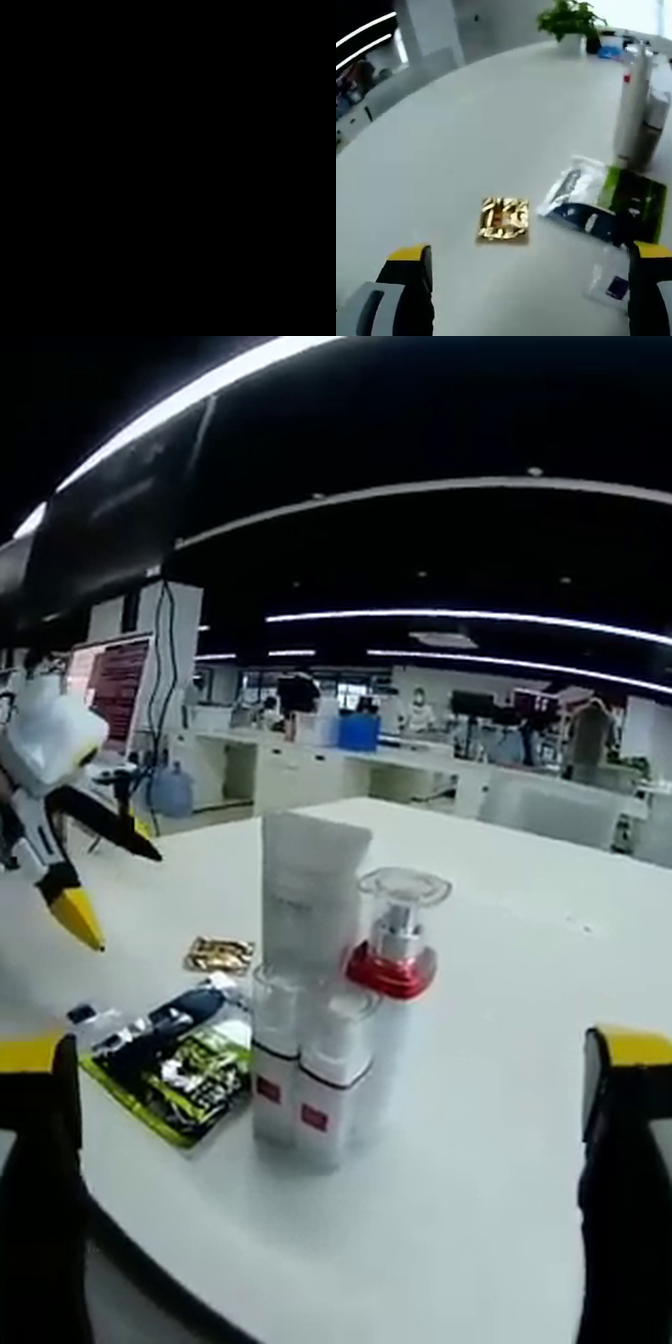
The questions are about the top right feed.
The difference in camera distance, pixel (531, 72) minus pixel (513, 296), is 0.444m.
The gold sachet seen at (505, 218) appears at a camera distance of 0.217m.
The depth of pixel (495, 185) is 0.259m.
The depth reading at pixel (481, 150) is 0.321m.
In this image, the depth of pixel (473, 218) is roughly 0.228m.
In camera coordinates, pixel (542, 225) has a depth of 0.199m.
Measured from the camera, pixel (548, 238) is 0.187m away.
